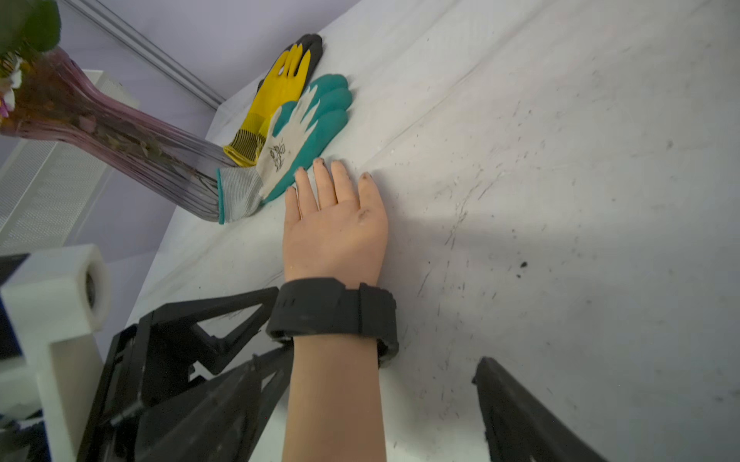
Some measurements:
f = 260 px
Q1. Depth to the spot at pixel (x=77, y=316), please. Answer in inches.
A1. 4.4 inches, roughly.

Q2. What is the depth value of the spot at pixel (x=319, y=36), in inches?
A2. Approximately 16.0 inches.

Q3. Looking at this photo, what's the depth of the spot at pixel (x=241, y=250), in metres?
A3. About 0.337 metres from the camera.

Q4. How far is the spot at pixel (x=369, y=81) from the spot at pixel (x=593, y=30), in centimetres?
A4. Estimated: 19.7 centimetres.

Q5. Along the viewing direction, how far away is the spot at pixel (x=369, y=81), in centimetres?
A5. Estimated at 29.8 centimetres.

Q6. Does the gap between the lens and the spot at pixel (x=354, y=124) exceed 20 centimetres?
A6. Yes.

